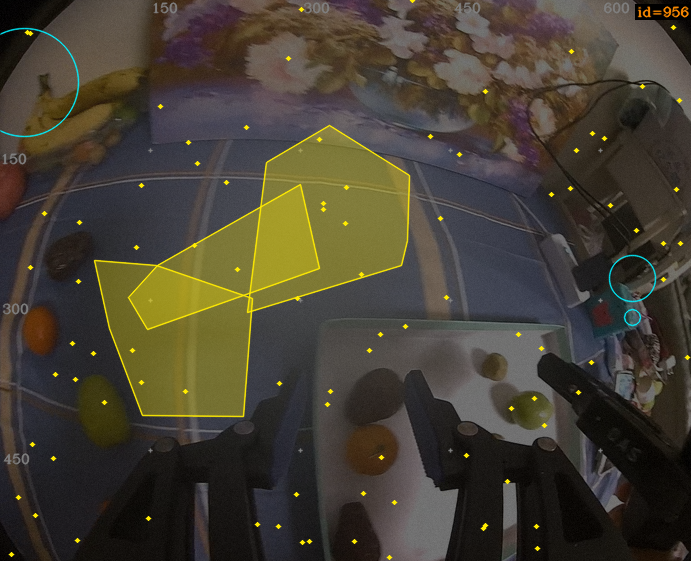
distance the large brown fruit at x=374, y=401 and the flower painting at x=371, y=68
31.2 cm
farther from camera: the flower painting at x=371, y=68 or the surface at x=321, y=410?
the flower painting at x=371, y=68
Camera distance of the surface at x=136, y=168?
21.7 cm
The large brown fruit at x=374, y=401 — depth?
16.1 cm
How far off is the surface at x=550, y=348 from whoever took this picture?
25.9 cm
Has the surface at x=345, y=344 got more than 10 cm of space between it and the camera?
yes
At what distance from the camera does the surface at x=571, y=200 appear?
46.4 cm
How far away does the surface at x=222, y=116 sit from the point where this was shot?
24.2 cm
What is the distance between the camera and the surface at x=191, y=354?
16.5 cm
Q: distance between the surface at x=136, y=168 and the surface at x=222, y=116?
10.9 cm
